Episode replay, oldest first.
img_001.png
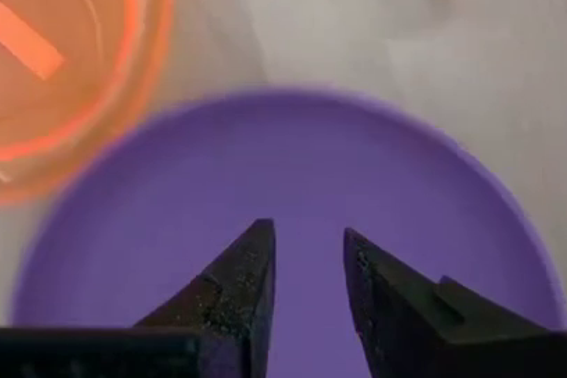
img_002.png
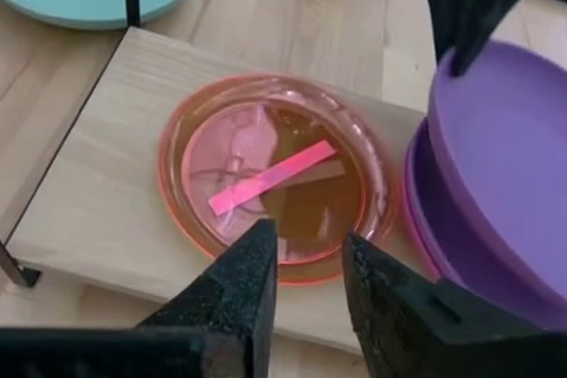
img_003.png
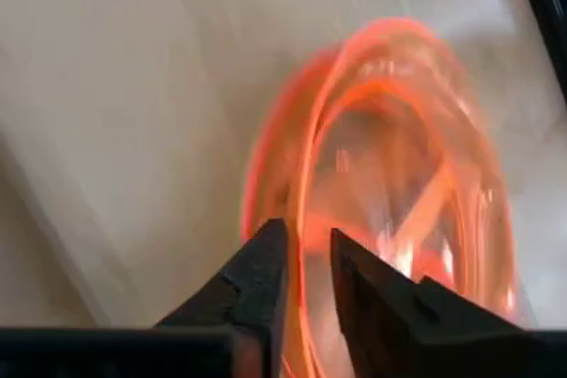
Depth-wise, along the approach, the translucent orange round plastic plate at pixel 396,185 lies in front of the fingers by 7.0 centimetres.
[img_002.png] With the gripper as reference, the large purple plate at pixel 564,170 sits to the right.
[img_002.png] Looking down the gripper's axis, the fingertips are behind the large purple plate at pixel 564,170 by 19.2 centimetres.
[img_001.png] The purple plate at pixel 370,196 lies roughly 6.8 centimetres from the fingertips.
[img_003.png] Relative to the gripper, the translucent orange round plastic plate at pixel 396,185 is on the right.
